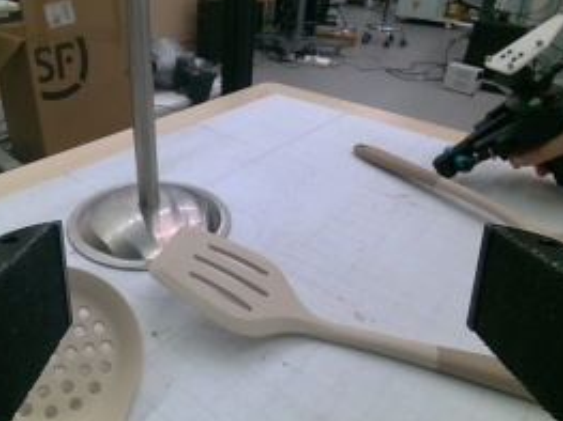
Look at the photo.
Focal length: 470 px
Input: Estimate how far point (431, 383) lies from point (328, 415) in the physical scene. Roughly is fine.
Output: 0.07 m
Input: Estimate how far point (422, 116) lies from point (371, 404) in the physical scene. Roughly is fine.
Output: 2.57 m
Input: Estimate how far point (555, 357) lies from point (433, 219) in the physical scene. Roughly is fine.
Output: 0.41 m
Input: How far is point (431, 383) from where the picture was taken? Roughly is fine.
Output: 0.30 m
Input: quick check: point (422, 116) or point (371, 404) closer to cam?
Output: Point (371, 404)
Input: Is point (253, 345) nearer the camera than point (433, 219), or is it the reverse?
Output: Point (253, 345)
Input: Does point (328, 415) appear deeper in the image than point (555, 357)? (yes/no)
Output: Yes
